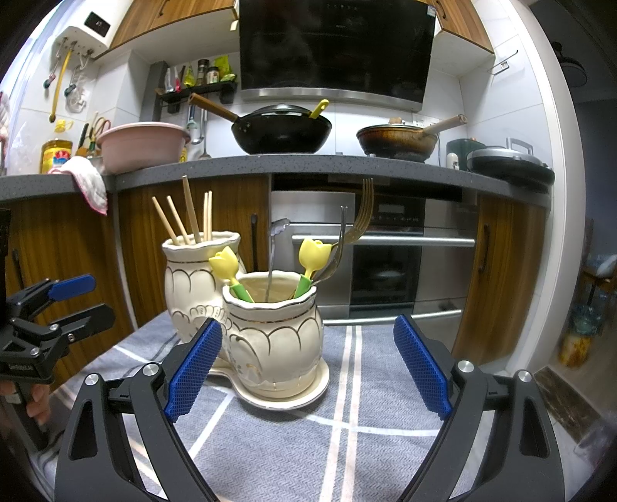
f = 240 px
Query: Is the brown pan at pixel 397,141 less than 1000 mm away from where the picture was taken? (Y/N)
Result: Y
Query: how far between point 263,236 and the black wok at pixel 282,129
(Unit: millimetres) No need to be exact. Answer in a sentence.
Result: They're about 355 mm apart.
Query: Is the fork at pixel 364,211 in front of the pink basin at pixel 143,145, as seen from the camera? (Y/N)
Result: Y
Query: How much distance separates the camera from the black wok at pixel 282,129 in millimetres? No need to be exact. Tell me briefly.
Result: Close to 654 mm.
